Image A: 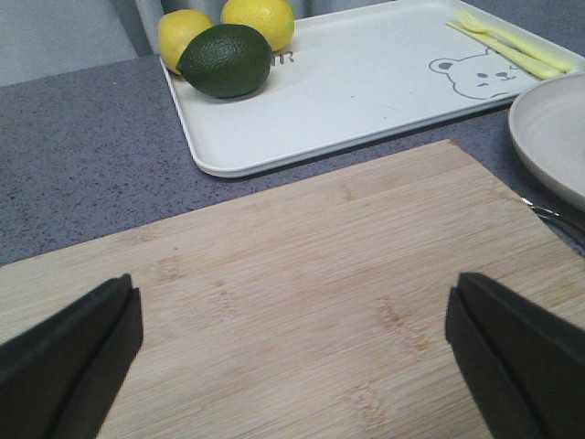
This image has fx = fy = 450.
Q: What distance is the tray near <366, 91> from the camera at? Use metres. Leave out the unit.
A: 0.429
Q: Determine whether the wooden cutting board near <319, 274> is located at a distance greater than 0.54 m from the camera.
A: no
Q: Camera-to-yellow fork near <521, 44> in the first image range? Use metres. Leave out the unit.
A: 0.460
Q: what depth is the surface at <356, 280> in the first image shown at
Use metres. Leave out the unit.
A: 0.247
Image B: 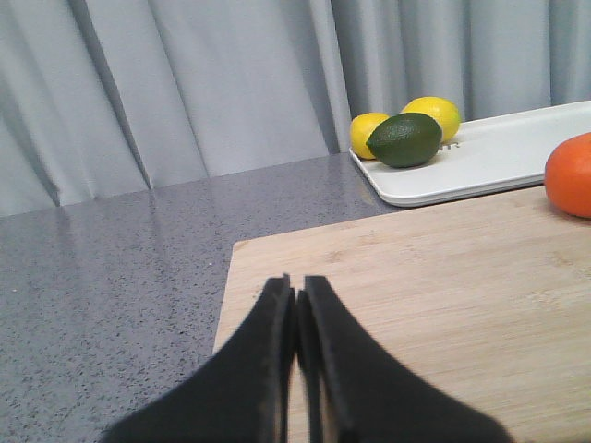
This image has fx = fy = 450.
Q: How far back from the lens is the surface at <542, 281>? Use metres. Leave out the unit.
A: 0.258
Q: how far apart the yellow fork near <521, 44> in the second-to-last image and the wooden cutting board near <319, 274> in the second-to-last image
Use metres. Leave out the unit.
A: 0.360
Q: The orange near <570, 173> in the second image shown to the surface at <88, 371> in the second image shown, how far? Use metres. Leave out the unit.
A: 0.336
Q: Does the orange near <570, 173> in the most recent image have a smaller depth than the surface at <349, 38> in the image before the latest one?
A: yes
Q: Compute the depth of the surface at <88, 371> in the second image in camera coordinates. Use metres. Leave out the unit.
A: 0.281
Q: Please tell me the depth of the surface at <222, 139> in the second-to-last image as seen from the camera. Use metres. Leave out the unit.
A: 0.381
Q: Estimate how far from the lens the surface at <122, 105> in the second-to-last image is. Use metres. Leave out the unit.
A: 0.443
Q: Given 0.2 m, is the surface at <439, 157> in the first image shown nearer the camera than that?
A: no
